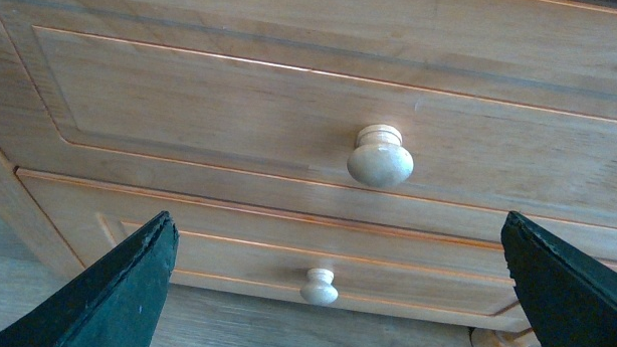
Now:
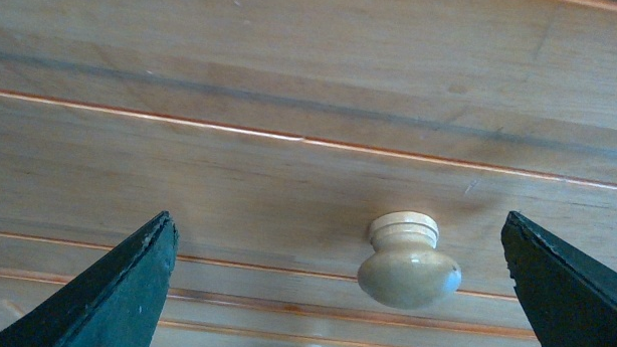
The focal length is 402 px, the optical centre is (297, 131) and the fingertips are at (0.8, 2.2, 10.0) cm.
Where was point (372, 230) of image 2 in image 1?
[358, 138]
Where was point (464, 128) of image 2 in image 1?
[405, 60]
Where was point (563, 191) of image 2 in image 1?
[477, 106]
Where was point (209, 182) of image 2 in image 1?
[253, 102]
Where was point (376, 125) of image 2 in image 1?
[353, 60]
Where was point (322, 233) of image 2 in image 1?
[326, 144]
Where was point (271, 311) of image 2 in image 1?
[292, 220]
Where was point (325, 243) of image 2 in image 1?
[328, 153]
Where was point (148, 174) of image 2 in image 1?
[215, 97]
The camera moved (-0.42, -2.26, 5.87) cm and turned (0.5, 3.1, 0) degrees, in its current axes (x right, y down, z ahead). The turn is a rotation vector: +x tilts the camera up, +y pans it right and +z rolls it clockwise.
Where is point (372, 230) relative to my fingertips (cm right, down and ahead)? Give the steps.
In image 1: (358, 138)
Lens distortion: small
Without the rotation = (358, 138) rotated by (-0.5, -3.1, 0) degrees = (336, 141)
Parallax in y = 141 - 230 = -89 px
Pixels from centre = 141 - 131 = 10 px
Depth = (focal length * move down - pixels from centre * move ahead) / parallax = (402 * (-2.26) - 10 * 5.87) / (-89) = (-908.52 - 58.7) / (-89) = -967.22 / (-89) = 10.9 cm
Right of the camera = (x - centre x) * depth / focal length = (372 - 297) * 10.9 / 402 = 2.0 cm
Down from the camera = (y - centre y) * depth / focal length = (230 - 131) * 10.9 / 402 = 2.7 cm
From the fingertips = (right, down, depth) - fingertips = (2.0, 2.7, 10.9) - (0.8, 2.2, 10.0) = (1.2, 0.5, 0.9) cm
Would closing now pinch that exact spot? maybe
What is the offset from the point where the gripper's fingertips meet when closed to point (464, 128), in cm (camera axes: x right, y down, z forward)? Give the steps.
In image 1: (405, 60)
Lens distortion: small
Without the rotation = (405, 60) rotated by (-0.5, -3.1, 0) degrees = (382, 65)
Parallax in x = 382 - 464 = -82 px
Pixels from centre = 382 - 297 = 85 px
Depth = (focal length * move right - pixels from centre * move ahead) / parallax = (402 * (-0.42) - 85 * 5.87) / (-82) = (-168.84 - 498.95) / (-82) = -667.79 / (-82) = 8.1 cm
Right of the camera = (x - centre x) * depth / focal length = (464 - 297) * 8.1 / 402 = 3.4 cm
Down from the camera = (y - centre y) * depth / focal length = (128 - 131) * 8.1 / 402 = -0.1 cm
From the fingertips = (right, down, depth) - fingertips = (3.4, -0.1, 8.1) - (0.8, 2.2, 10.0) = (2.6, -2.3, -1.9) cm
Would closing now pinch that exact spot? no
